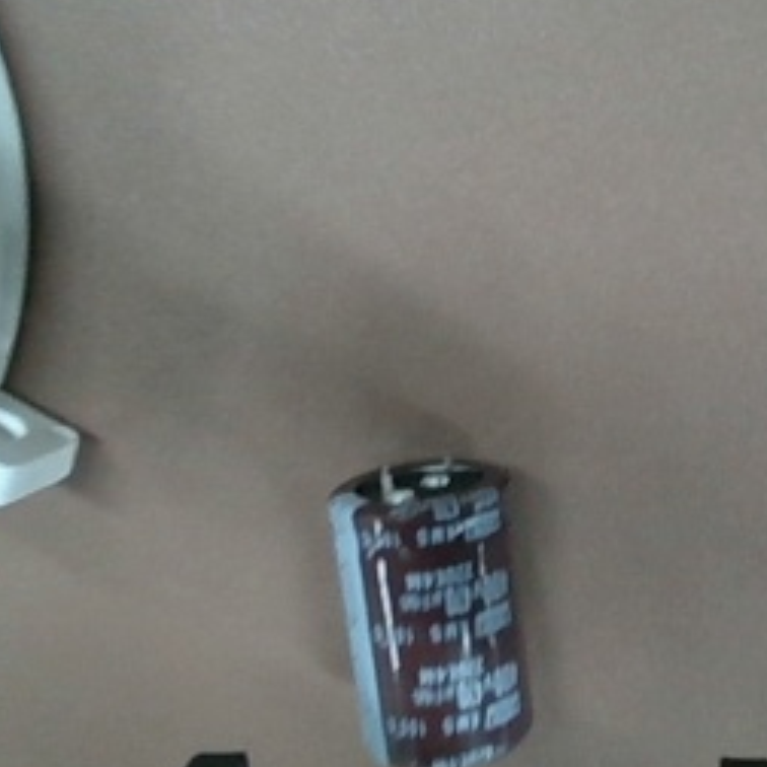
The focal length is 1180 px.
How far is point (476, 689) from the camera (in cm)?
19.1
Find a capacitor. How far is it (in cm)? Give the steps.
Position in the image: (418, 528)
Endpoints: (347, 625), (517, 608)
Size in the image = √((517 - 347)² + (625 - 608)²) = 171 px
Actual size ≈ 2.8 cm
Distance = focal length · actual size / size in the image = 1180 · 2.8 / 171 = 19.3 cm
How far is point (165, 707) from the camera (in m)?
0.219
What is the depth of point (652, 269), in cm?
20.1
